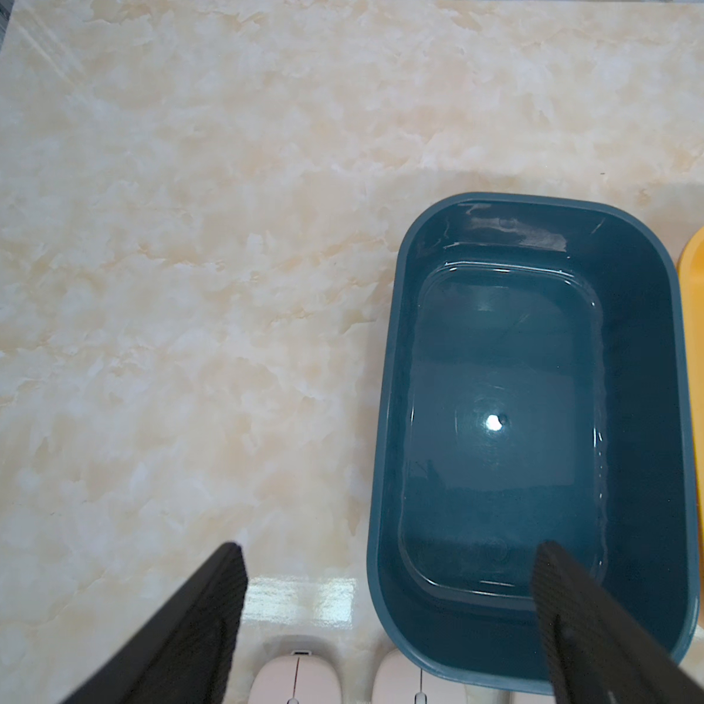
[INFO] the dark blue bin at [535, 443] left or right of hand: Right
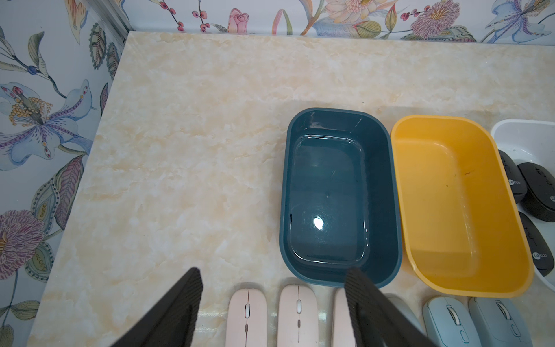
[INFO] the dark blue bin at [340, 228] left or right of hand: Right
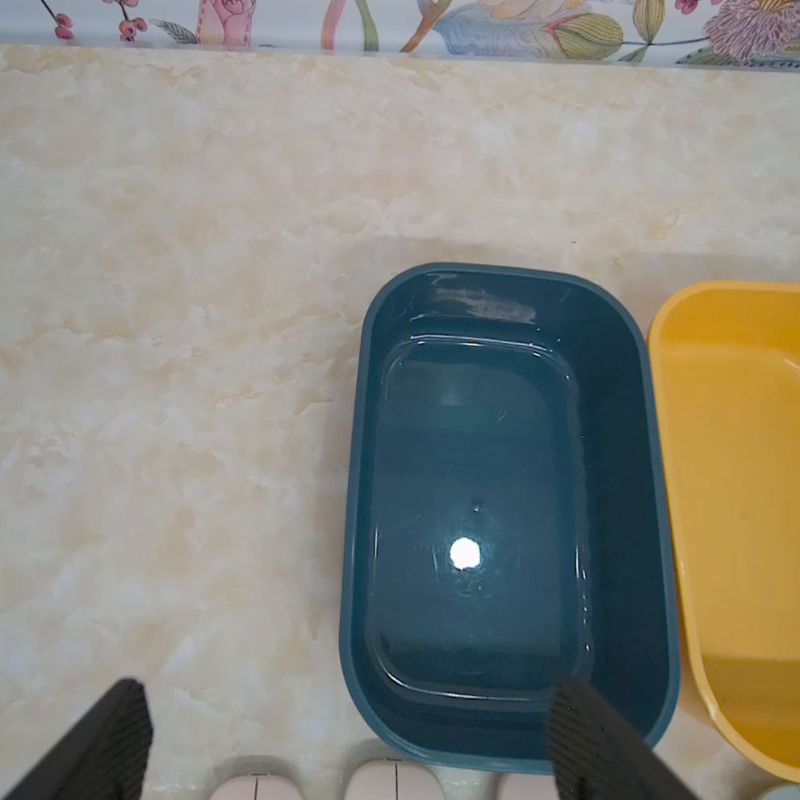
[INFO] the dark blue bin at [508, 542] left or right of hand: Right
